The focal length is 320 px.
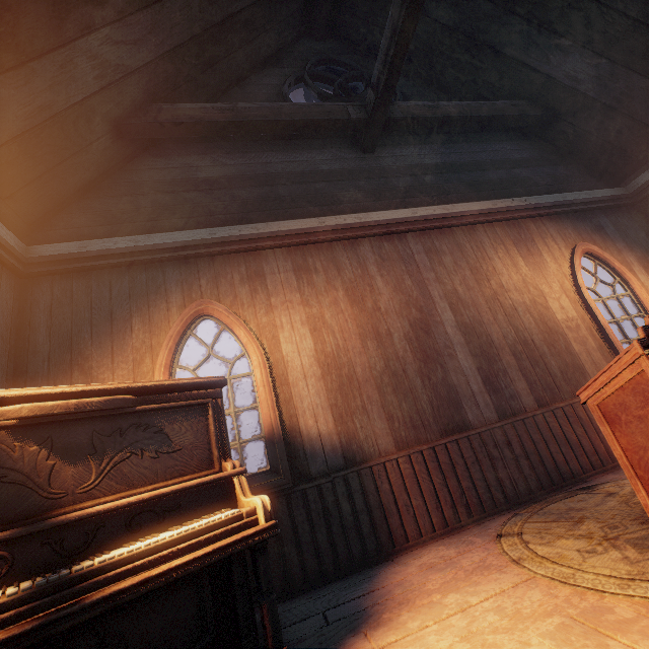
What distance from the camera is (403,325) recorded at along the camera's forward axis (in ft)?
14.0

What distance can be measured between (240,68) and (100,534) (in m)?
6.74

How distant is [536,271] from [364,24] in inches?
229

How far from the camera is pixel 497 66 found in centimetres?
590

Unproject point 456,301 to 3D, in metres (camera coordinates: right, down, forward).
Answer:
(1.87, -0.32, 4.57)

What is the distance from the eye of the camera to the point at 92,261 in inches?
153

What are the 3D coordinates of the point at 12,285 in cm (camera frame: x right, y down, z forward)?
(-341, -43, 355)

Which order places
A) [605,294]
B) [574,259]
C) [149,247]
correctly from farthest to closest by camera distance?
[605,294], [574,259], [149,247]

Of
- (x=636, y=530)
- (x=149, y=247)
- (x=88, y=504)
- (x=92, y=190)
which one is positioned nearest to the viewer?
(x=88, y=504)

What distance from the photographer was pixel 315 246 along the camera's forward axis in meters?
4.56

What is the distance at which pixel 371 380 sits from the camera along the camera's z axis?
12.8 ft

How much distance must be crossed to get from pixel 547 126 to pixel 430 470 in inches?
267

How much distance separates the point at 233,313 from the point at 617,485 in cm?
444

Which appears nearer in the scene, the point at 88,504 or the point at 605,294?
the point at 88,504

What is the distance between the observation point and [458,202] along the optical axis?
5453 mm

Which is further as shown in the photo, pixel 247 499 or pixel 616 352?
pixel 616 352

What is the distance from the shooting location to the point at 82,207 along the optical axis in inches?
167

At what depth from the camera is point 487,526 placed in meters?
3.20

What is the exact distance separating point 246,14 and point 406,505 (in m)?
7.24

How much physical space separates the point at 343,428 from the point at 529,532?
73.4 inches

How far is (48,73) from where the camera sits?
3285 millimetres

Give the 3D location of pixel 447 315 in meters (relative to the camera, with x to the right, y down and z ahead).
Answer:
(1.69, -0.12, 4.45)

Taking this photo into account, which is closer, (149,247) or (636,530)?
(636,530)
